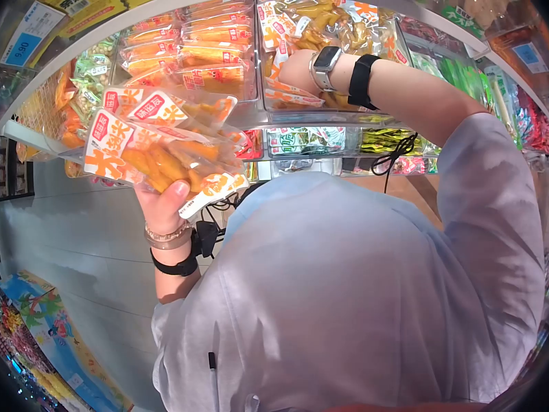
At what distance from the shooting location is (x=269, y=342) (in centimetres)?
15.3

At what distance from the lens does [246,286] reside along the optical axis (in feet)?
0.617

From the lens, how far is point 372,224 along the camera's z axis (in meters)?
0.183

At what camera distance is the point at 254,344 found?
0.516ft

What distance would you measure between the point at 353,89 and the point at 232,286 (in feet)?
0.827

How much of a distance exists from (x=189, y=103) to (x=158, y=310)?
0.988ft

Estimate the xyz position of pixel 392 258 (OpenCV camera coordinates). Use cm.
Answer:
(9.2, 4.2, 14.2)

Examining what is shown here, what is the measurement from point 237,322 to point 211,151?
0.521 feet

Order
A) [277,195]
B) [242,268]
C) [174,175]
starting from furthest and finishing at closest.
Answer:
[277,195] > [242,268] > [174,175]

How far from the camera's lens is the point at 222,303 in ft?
0.636

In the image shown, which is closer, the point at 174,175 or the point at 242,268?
the point at 174,175

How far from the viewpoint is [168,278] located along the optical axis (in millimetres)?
281

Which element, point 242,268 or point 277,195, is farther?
point 277,195

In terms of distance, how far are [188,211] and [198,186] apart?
0.137 ft

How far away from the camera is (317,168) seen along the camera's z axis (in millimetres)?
933

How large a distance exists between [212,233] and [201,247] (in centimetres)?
2.9

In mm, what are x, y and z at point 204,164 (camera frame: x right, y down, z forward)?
(-61, -35, 173)

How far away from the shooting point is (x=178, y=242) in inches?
9.56

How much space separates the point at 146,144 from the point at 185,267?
0.197 meters

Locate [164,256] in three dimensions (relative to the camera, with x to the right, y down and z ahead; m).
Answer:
(-0.144, 0.068, 0.247)

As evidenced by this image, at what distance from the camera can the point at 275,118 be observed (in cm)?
36.9

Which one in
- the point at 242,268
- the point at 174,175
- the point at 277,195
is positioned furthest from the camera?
the point at 277,195
